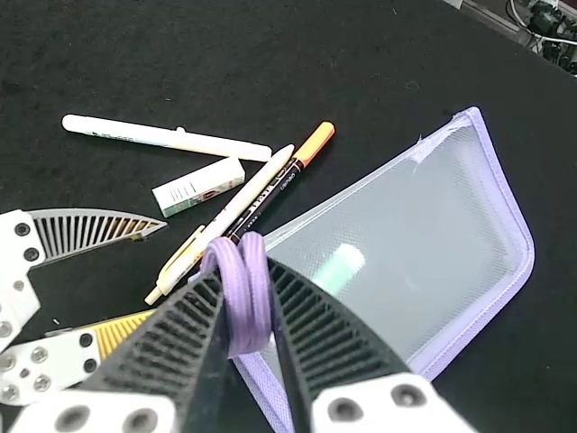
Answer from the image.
Which one's further back, the small white eraser at (x=197, y=187) or point (x=473, y=29)?
Answer: point (x=473, y=29)
Who is nearer to the camera, point (x=575, y=139) or point (x=444, y=382)?
Answer: point (x=444, y=382)
Judge whether point (x=447, y=329) lies more than 10 centimeters away from the camera. (yes/no)
Answer: Yes.
distance from camera to point (x=96, y=388)? I need it in centimetres. A rough figure will do. Just the number.
Answer: 8
